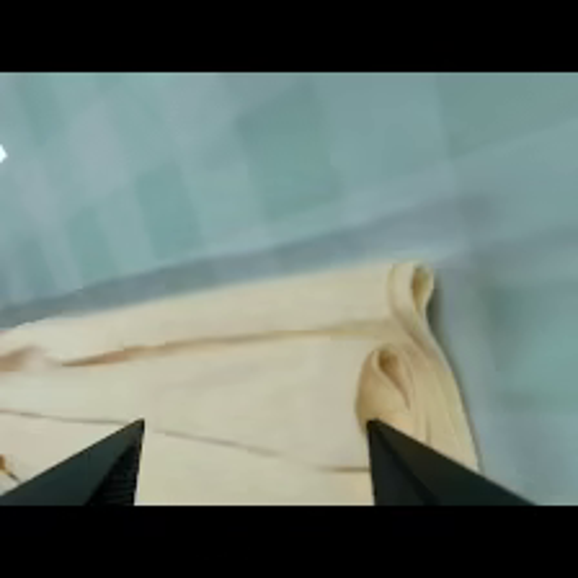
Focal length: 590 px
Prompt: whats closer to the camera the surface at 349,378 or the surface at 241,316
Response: The surface at 349,378.

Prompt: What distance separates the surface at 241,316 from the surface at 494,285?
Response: Around 10.9 centimeters.

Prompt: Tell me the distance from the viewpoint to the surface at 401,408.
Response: Around 20.8 centimeters.

